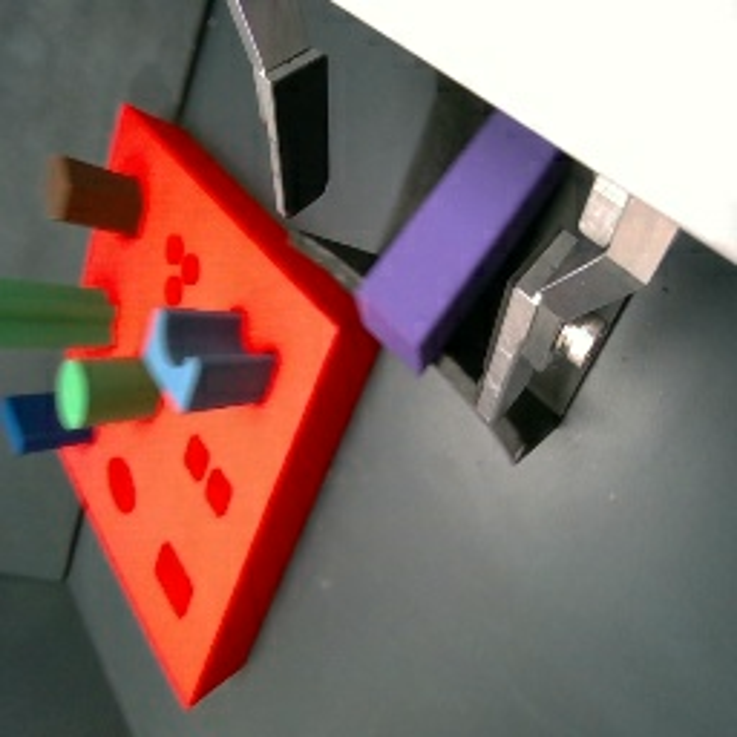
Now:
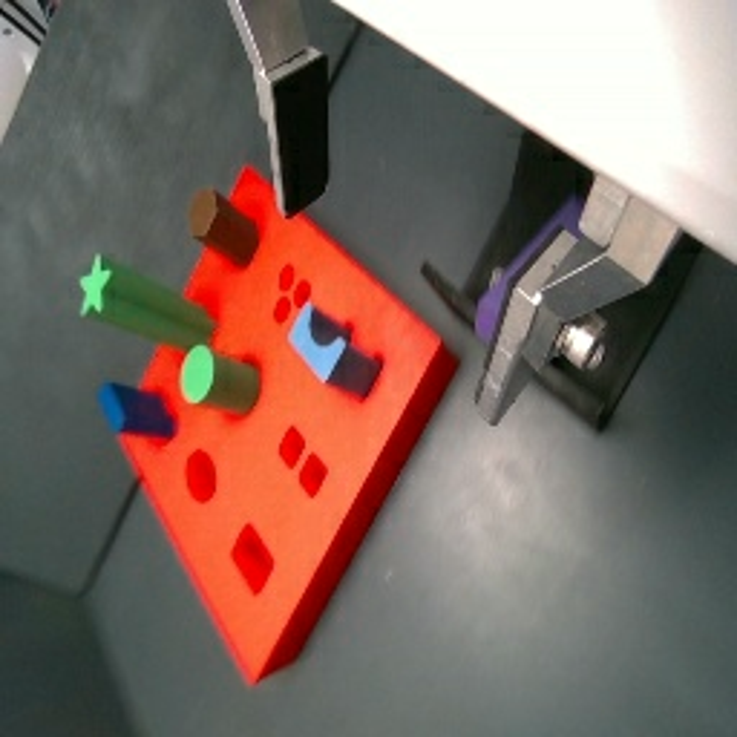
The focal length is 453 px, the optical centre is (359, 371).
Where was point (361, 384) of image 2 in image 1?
[249, 389]
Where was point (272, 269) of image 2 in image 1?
[159, 240]
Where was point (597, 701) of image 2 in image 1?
out of view
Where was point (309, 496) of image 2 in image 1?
[218, 515]
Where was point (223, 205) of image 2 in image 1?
[83, 174]
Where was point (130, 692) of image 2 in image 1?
[111, 677]
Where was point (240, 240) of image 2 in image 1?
[116, 210]
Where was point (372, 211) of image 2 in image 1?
hidden
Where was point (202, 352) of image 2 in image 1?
[74, 368]
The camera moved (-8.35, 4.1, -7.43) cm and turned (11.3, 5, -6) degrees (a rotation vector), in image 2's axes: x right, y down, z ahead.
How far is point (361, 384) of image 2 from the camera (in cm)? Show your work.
Same point in image 1: (249, 389)
Lens distortion: small
With the camera's turn undone = (249, 389) rotated by (-11.3, -5, 6) degrees = (196, 467)
Disparity in x = 196 - 361 = -165 px
Pixels from centre = 196 - 359 = -163 px
Depth = (focal length * move right - pixels from centre * move ahead) / disparity = (453 * (-8.35) - (-163) * (-7.43)) / (-165) = (-3782.55 - 1211.09) / (-165) = -4993.64 / (-165) = 30.3 cm
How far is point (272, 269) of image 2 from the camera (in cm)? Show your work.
Same point in image 1: (159, 240)
Lens distortion: small, but non-square pixels can throw off triangulation
Depth: about 37.3 cm
